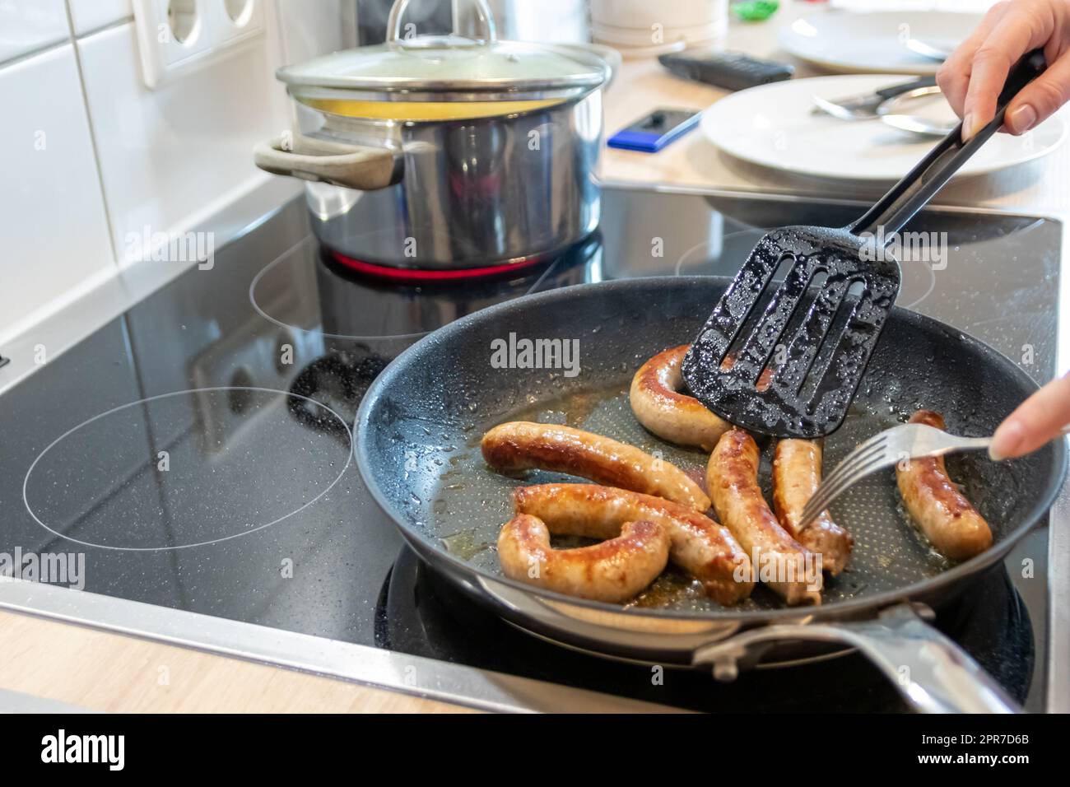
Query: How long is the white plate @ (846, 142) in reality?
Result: about 25.5 centimeters
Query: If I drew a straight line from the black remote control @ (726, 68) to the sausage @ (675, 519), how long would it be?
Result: about 62.5 centimeters
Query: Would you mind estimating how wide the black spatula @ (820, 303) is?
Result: about 10.1 centimeters
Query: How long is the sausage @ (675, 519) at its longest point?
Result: about 11.7 centimeters
